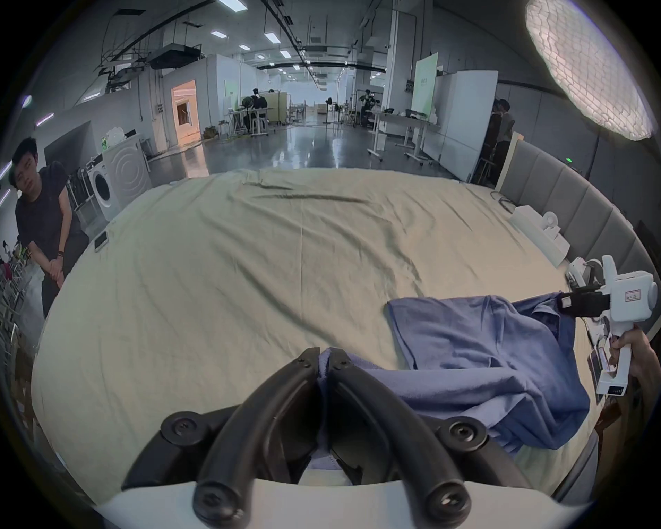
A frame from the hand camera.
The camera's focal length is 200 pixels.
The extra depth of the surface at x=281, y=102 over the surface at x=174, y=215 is 427.6 cm.
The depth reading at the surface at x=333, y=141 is 356.3 cm.
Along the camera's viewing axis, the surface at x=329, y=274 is 32.9 cm out.
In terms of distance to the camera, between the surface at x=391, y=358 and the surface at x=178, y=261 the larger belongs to the surface at x=178, y=261.
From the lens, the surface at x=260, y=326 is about 25.4 cm away.
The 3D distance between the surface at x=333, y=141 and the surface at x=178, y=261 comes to 412.5 cm.
